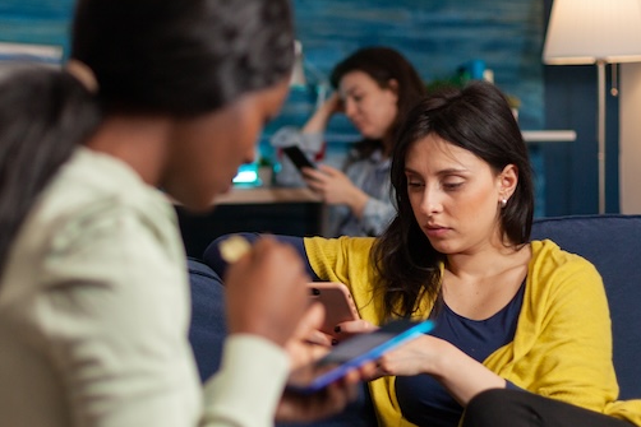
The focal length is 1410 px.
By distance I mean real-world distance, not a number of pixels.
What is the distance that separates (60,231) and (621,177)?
15.0 ft

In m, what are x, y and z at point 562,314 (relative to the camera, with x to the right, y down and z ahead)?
(0.38, 0.16, 2.26)

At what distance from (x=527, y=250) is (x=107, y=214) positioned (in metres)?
1.50

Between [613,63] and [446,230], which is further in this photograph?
[613,63]

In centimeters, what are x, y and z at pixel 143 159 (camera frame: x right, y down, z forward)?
(-14, -4, 112)

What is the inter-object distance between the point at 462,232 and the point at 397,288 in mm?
142

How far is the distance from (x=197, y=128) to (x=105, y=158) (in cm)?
8

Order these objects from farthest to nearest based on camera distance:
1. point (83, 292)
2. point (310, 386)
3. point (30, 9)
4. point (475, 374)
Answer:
point (30, 9) → point (475, 374) → point (310, 386) → point (83, 292)

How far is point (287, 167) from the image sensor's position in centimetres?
451

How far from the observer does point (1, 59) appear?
4.16 metres

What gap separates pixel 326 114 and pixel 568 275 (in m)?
2.37

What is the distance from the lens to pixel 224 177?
1159mm

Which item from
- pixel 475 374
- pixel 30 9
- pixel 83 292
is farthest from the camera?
pixel 30 9

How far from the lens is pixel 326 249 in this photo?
241 centimetres

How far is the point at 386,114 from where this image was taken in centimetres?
425

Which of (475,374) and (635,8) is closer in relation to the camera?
(475,374)

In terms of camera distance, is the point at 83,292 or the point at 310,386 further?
the point at 310,386

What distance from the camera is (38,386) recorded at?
1022mm

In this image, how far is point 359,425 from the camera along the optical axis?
2.31m

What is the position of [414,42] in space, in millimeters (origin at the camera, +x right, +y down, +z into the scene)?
(334, -611, 5067)

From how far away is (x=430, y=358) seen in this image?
83.2 inches

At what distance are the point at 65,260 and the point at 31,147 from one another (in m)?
0.11

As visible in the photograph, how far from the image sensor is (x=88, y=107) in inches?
42.9
